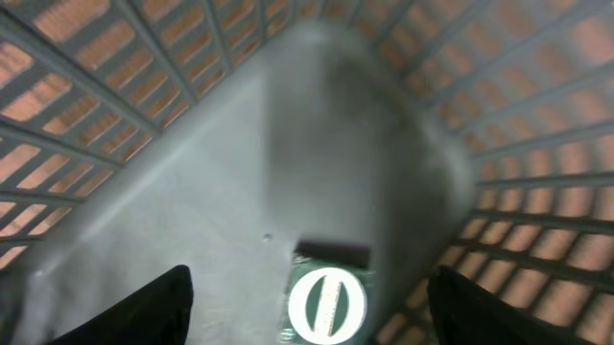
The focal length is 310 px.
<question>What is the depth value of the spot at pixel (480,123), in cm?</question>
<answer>25.1 centimetres</answer>
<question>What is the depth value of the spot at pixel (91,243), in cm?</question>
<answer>23.2 centimetres</answer>
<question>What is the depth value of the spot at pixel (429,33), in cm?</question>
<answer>22.7 centimetres</answer>
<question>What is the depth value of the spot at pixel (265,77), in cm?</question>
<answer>27.1 centimetres</answer>
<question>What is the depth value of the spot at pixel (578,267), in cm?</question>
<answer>17.4 centimetres</answer>
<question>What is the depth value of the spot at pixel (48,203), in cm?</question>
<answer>19.5 centimetres</answer>
